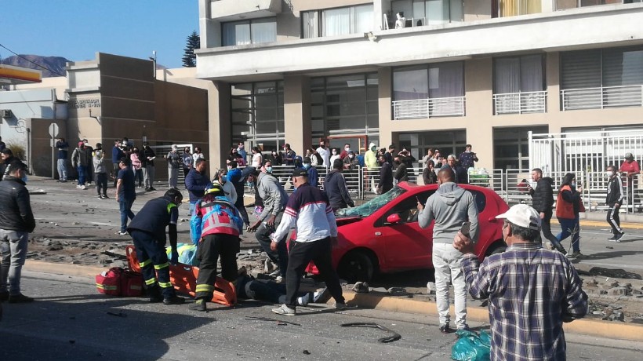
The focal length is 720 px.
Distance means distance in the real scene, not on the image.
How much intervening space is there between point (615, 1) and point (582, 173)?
9.74 metres

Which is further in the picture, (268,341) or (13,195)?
(13,195)

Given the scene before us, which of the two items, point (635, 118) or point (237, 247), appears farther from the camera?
point (635, 118)

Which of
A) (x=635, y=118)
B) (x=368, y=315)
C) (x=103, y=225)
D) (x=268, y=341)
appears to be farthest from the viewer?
(x=635, y=118)

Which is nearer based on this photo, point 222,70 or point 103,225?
point 103,225

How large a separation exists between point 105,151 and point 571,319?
31830 mm

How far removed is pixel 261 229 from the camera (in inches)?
431

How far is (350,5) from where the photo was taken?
32.0 meters

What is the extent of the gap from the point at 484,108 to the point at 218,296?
2223 centimetres

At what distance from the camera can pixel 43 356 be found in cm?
700

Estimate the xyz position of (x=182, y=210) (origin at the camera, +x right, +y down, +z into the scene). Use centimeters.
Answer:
(-414, 90, 2148)

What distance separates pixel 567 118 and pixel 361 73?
9.36 m

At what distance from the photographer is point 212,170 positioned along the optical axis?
35.8m

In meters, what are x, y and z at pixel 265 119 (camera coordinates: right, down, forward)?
(-2.78, -3.01, 35.78)

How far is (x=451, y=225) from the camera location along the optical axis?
7891 mm

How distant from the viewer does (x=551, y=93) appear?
2858 centimetres

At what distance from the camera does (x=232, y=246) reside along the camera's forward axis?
29.8 ft

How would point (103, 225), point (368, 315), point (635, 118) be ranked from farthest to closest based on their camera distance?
point (635, 118), point (103, 225), point (368, 315)

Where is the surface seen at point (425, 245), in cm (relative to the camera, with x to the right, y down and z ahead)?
(157, 98, 1090)

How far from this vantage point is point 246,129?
3641 cm

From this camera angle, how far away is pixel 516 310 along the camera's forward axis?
4.17m

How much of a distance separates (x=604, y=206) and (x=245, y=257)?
519 inches

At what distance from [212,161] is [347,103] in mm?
7487
